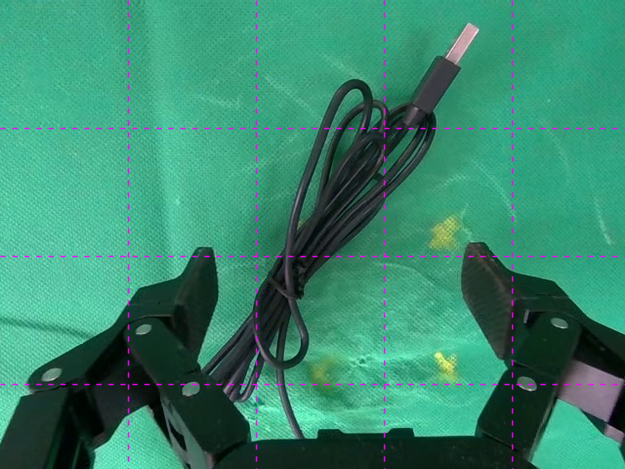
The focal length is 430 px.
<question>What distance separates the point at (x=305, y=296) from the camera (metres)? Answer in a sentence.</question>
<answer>Its depth is about 0.154m.</answer>
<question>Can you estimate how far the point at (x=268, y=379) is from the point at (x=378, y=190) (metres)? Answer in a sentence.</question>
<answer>That's roughly 0.082m.</answer>
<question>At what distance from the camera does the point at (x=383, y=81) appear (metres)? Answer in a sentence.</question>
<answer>That's 0.145m.</answer>
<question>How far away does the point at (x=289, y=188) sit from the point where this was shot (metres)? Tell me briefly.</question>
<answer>0.148m, roughly.</answer>
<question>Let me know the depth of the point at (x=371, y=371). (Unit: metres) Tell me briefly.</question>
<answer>About 0.160m.</answer>
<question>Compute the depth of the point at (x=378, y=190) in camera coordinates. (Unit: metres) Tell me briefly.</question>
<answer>Estimated at 0.143m.</answer>
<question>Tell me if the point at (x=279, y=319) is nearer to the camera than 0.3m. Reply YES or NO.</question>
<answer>YES.</answer>
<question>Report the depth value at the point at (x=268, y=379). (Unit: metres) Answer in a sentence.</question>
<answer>The camera is 0.161m from the point at (x=268, y=379).</answer>
